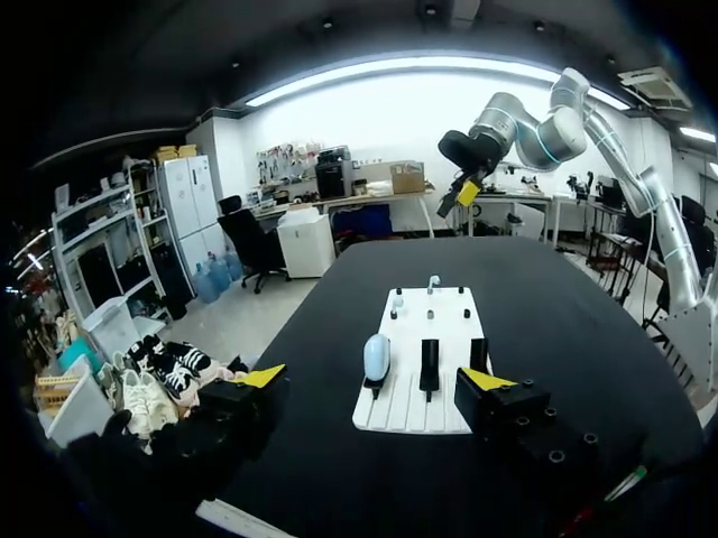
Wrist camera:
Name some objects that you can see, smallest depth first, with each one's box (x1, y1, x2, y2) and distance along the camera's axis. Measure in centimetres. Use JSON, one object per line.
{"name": "white plastic board", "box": [352, 287, 484, 435], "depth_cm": 37.4}
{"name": "black striped sneaker", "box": [165, 342, 219, 387], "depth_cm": 57.2}
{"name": "white refrigerator", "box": [159, 156, 227, 276], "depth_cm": 217.7}
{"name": "blue water bottle", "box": [192, 262, 220, 304], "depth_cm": 222.4}
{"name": "black office chair", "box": [218, 196, 291, 294], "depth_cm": 232.0}
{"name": "cardboard box", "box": [390, 161, 425, 194], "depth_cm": 233.7}
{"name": "blue water bottle", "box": [208, 252, 231, 294], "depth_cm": 245.4}
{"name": "blue water bottle", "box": [224, 245, 243, 281], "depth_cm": 276.4}

